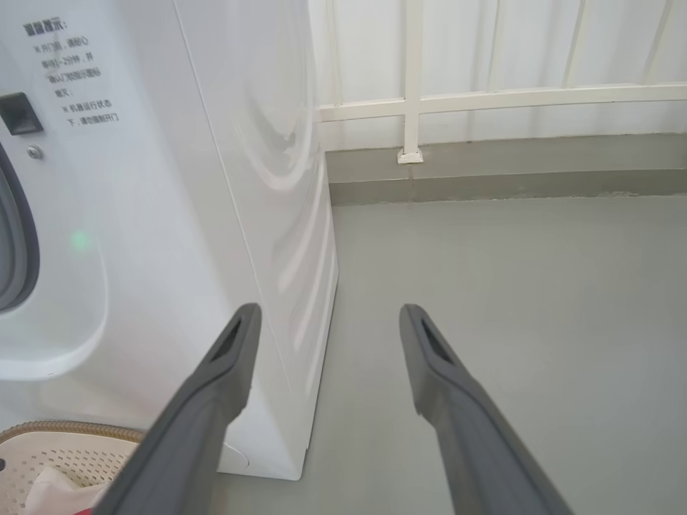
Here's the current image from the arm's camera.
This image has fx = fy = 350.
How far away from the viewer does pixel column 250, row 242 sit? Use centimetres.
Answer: 28.6
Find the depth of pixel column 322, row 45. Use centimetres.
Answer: 106.2
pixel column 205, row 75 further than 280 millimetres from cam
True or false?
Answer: False
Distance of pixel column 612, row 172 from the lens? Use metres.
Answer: 0.994
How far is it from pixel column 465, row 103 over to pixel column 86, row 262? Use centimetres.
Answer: 110.5
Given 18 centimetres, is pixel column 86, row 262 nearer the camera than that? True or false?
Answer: False
